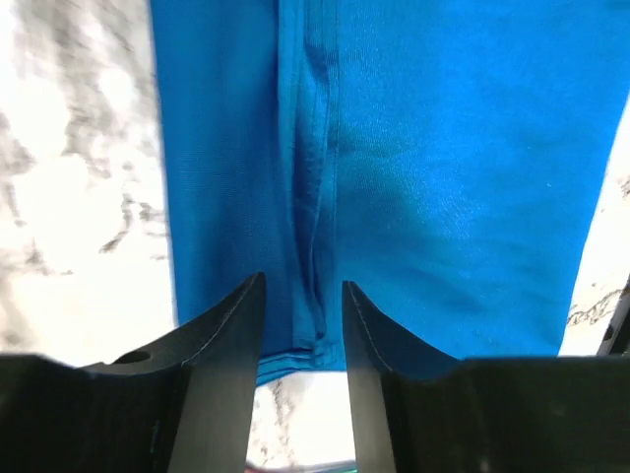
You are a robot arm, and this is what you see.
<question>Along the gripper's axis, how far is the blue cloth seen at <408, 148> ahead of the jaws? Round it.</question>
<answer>About 5 centimeters, forward only.</answer>
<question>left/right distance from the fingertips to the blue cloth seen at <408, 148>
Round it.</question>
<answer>Looks like 4 centimeters to the right.</answer>
